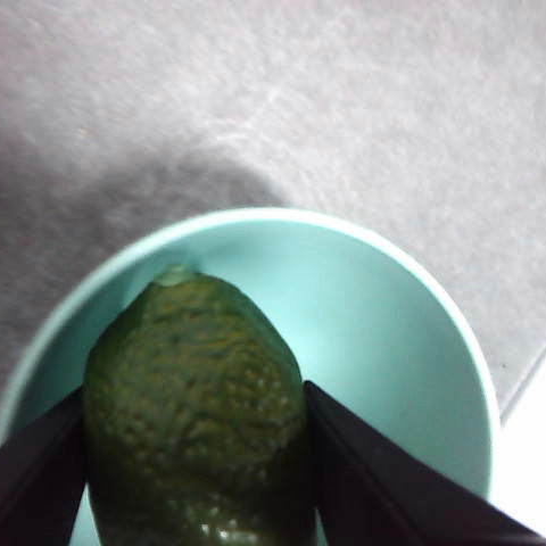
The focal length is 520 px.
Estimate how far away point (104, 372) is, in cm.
9.8
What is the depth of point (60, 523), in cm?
9.9
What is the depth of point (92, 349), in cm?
10.8
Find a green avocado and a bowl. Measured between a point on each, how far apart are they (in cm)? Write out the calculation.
Green avocado: pixel (198, 449), depth ≈ 8.5 cm
Bowl: pixel (370, 327), depth ≈ 15.5 cm
Offset across the image ≈ 5.3 cm
Depth offset = 15.5 - 8.5 = 7.0 cm
Straight-line distance = √(offset across the image² + depth offset²) = √(5.3² + 7.0²) = 8.8 cm
